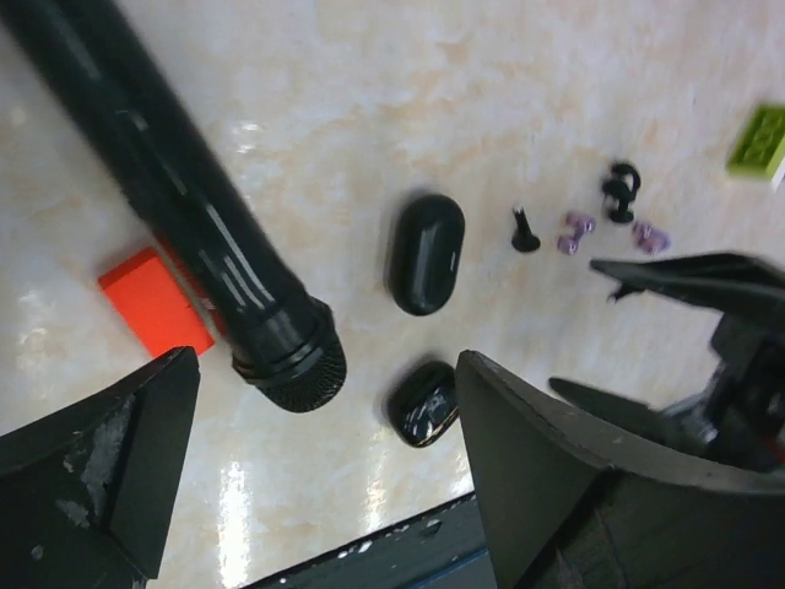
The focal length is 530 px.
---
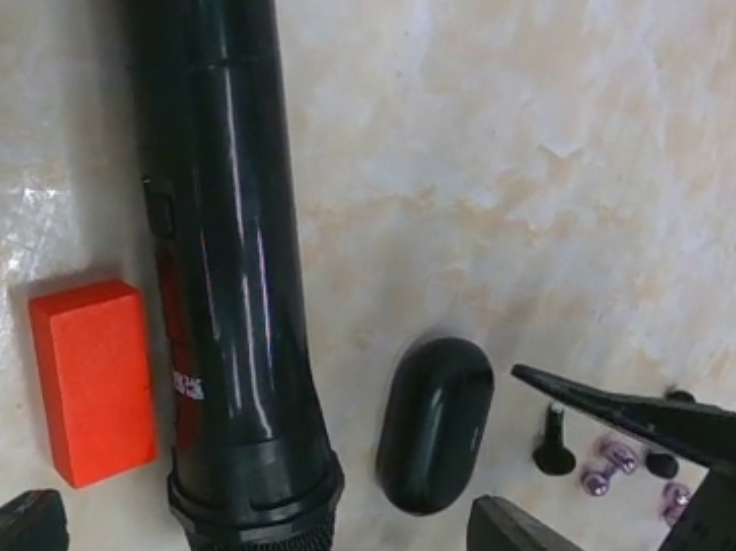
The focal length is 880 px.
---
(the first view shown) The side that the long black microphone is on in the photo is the left.
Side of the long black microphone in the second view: left.
